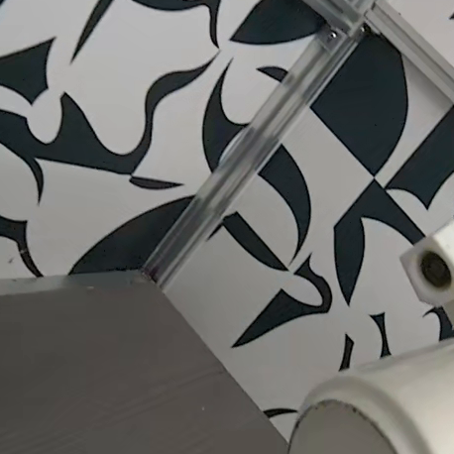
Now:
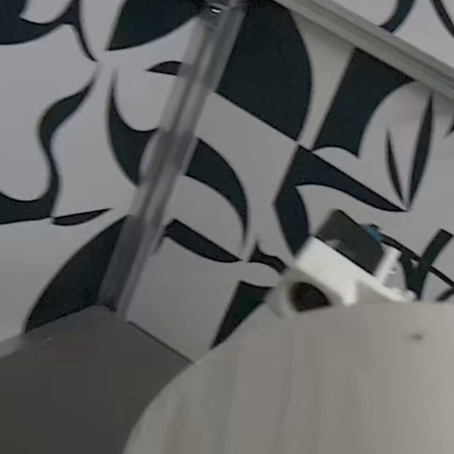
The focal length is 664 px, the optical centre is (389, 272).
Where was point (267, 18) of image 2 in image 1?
[376, 55]
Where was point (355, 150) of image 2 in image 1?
[426, 200]
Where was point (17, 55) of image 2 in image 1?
[155, 19]
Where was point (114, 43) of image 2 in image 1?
[238, 35]
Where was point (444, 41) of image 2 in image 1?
out of view
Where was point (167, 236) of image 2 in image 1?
[224, 226]
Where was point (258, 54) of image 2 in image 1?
[359, 85]
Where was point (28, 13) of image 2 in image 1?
out of view
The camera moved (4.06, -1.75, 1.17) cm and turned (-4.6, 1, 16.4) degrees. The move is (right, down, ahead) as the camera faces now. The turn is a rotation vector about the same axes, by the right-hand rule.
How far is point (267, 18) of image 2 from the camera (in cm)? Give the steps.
In image 1: (376, 55)
Lens distortion: small, but non-square pixels can throw off triangulation
Depth: about 83.7 cm
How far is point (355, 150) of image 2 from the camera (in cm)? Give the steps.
In image 1: (426, 200)
Lens distortion: small, but non-square pixels can throw off triangulation
Depth: about 83.8 cm
